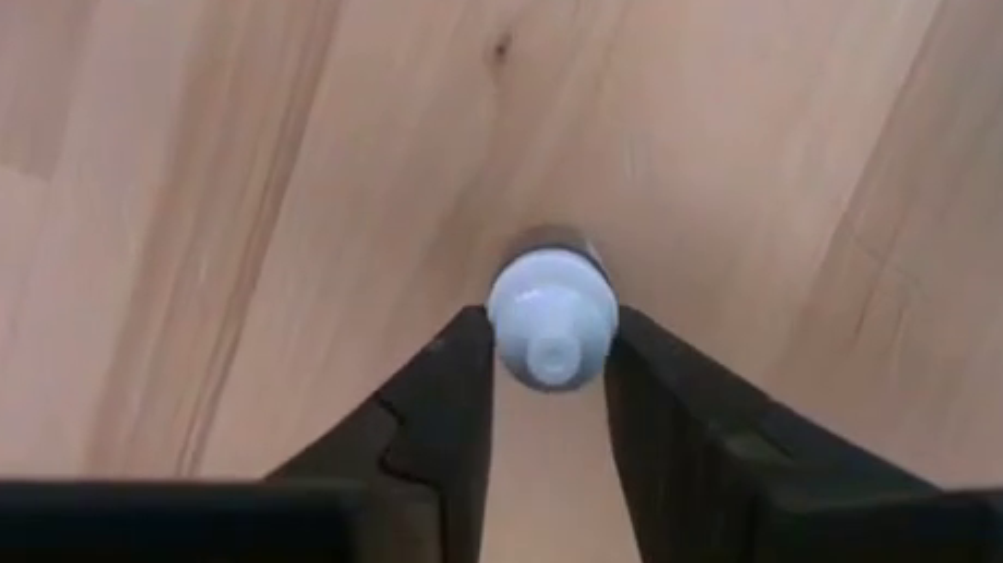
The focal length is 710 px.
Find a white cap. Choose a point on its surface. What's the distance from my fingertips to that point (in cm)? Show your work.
Where the fingertips would meet: at (544, 364), depth ≈ 10.9 cm
White cap: at (554, 308), depth ≈ 9.2 cm
Ahead = object depth - fingertip depth = 9.2 - 10.9 = -1.7 cm
Right of the fingertips ≈ 0.0 cm
Down from the fingertips ≈ -1.0 cm
Straight-line distance = sqrt(ahead^2 + right^2 + down^2) = sqrt((-1.7)^2 + 0.0^2 + (-1.0)^2) = 2.0 cm
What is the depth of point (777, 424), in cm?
7.0
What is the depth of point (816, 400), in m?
0.124
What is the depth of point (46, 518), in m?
0.035
